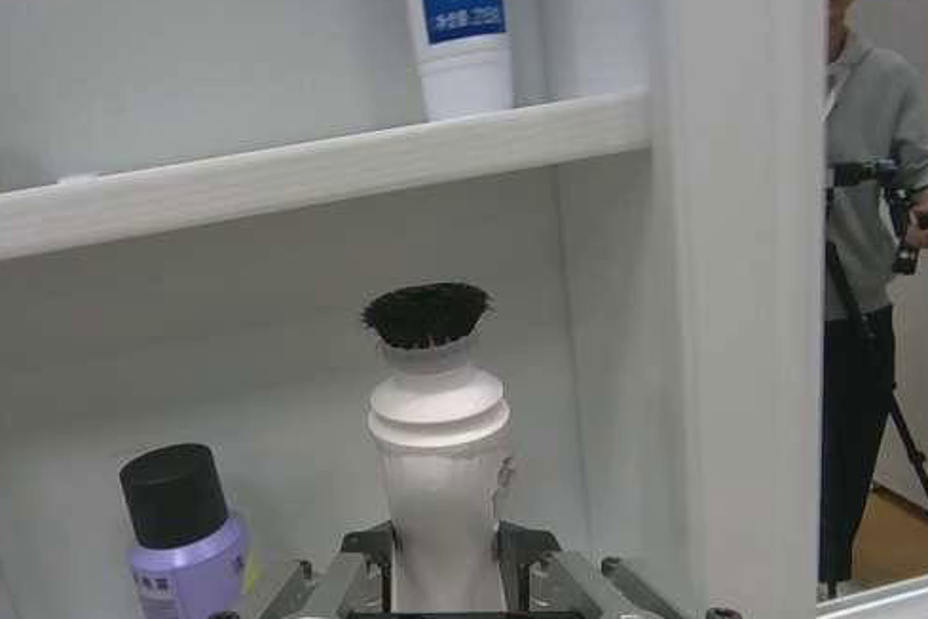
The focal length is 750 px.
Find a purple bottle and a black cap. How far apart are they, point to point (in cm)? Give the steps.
Purple bottle: at (188, 555), depth ~ 25.3 cm
Black cap: at (171, 485), depth ~ 24.9 cm
Offset across the image ~ 2.5 cm
Depth offset = 25.3 - 24.9 = 0.4 cm
Straight-line distance = sqrt(offset across the image**2 + depth offset**2) = sqrt(2.5**2 + 0.4**2) = 2.5 cm
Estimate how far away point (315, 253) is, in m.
0.29
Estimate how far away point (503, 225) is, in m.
0.30
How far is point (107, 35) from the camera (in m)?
0.25
